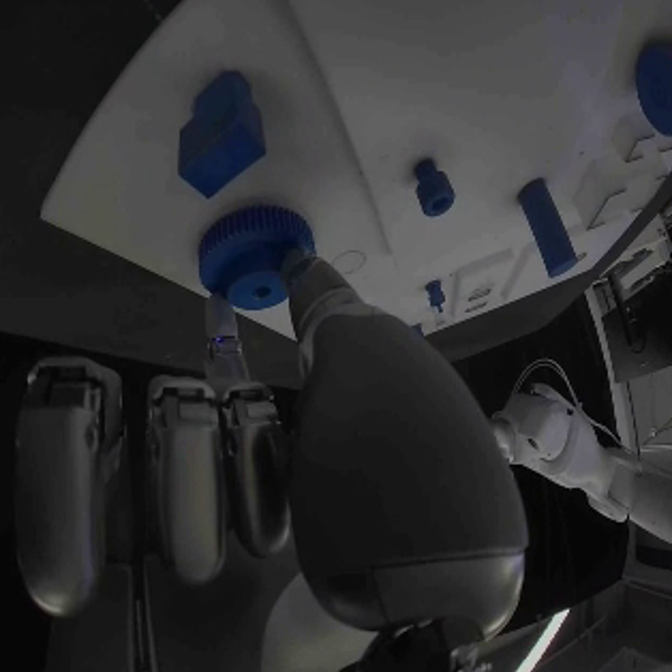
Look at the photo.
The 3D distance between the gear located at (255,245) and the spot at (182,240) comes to 3.8 centimeters.
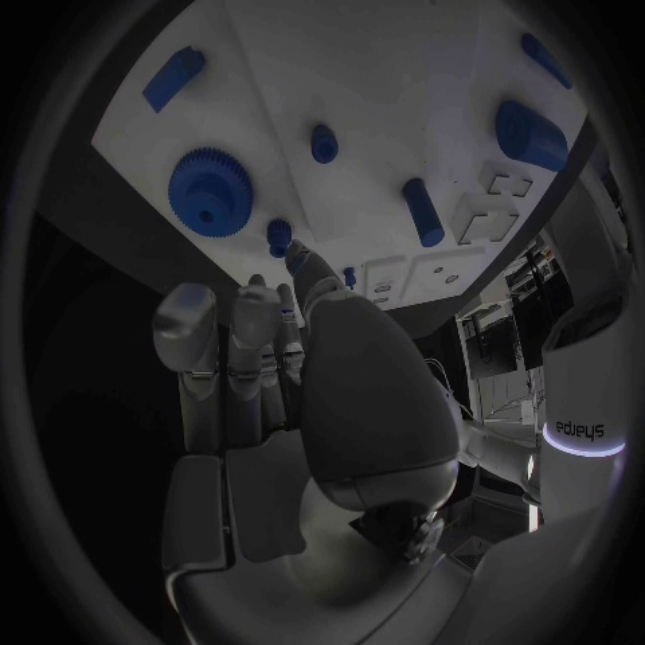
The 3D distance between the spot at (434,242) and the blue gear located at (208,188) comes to 14.4 centimeters.
